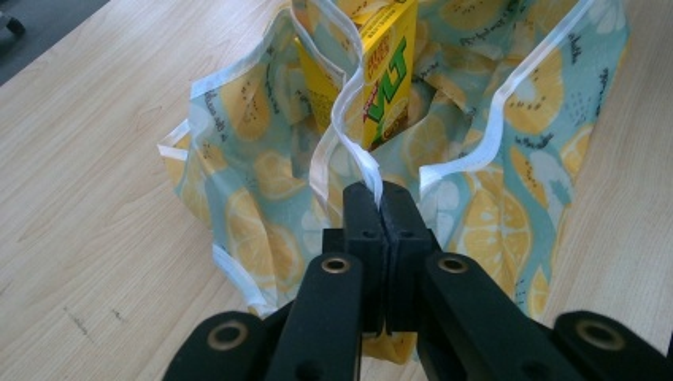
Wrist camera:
Give the depth of the yellow drink carton seen at (381, 72) relative to the camera. Measure in centimetres. No need to be exact. Leave out the unit. Answer: 21
How far back from the lens is the lemon-print bag seen at (261, 181), in centimetres? No need to be exact. Leave out the unit. Answer: 25
From this vantage point, how far off is the point at (337, 300), in centimetres? No need to be exact. Leave out the unit. Answer: 6
i need the depth for the point at (484, 307)
Measure in centimetres. No need to be exact. Leave out the unit. Answer: 6
distance from camera to the point at (399, 167), in centimetres? No need to be exact. Leave out the unit. Answer: 24
